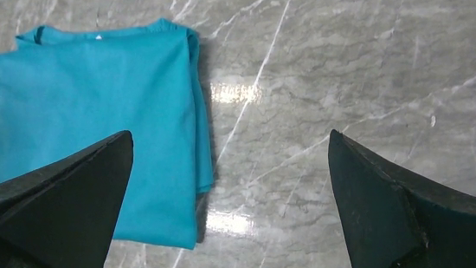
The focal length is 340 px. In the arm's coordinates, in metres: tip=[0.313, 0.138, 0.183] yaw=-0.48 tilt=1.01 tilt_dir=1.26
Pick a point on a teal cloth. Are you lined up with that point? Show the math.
Teal cloth: pixel (67, 90)
Where the gripper would land if lowered straight down: (285, 138)
Offset right in the picture ≈ -0.219 m
Offset up in the picture ≈ 0.048 m
Picture right, in the arm's axes = (cos(yaw), sin(yaw)) = (cos(-0.48), sin(-0.48)) = (0.887, -0.462)
Picture up, in the arm's axes = (-sin(yaw), cos(yaw)) = (0.462, 0.887)
Move = offset right × picture right + offset up × picture up = -0.219 × (0.887, -0.462) + 0.048 × (0.462, 0.887) = (-0.172, 0.144) m
Goal = tip + move = (0.313, 0.138) + (-0.172, 0.144) = (0.141, 0.282) m
Distance to move = √((-0.172)² + 0.144²) = 0.224 m
Lined up (within 0.02 m)? 0.224 ≥ 0.02, so no
